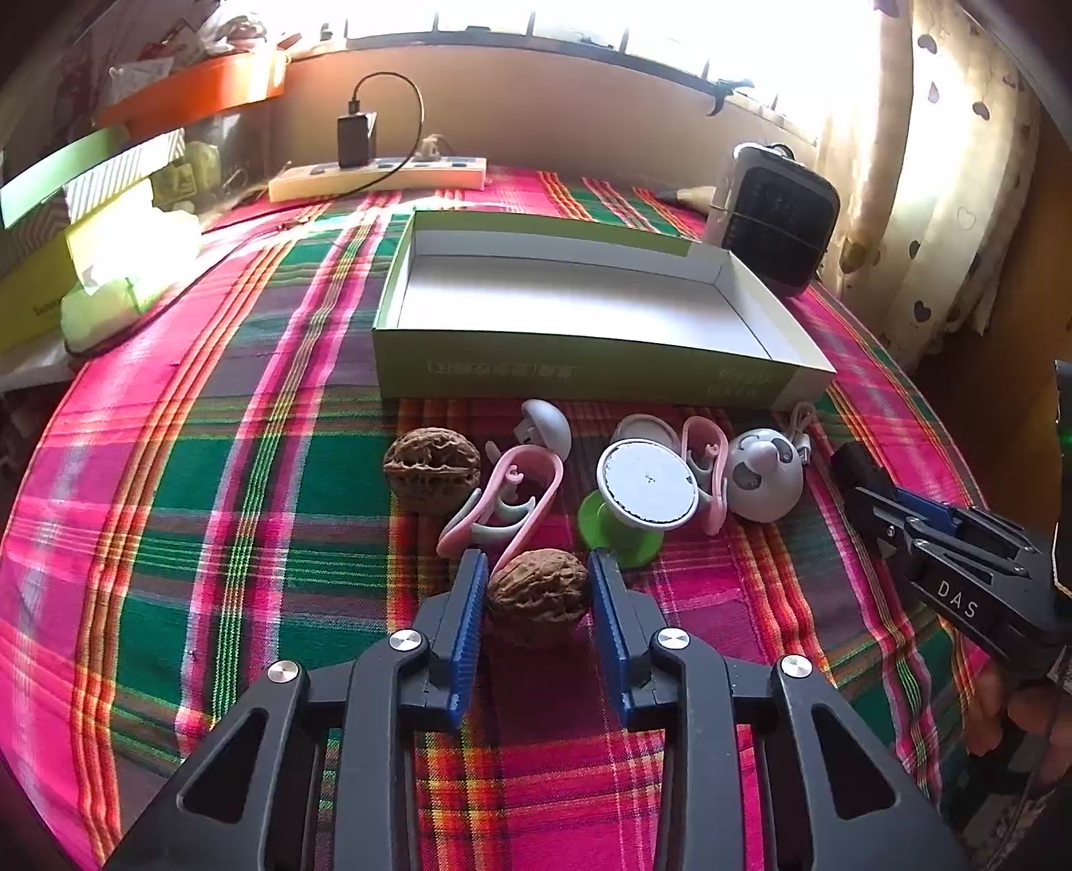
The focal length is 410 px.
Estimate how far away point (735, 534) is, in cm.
15.4
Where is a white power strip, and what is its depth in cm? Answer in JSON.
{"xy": [321, 179], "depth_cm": 33.4}
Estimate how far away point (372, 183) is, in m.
0.342
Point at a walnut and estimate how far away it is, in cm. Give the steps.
Location: (429, 467)
Edges: (382, 466), (479, 475)
Span in pixels = √((479 - 382)² + (475 - 466)²) = 97 px
Actual span ≈ 3.1 cm
Depth = focal length · actual span / span in pixels = 410 · 3.1 / 97 = 13.1 cm
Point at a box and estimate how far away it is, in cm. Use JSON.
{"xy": [493, 303], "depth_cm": 22.4}
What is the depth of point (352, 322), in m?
0.200
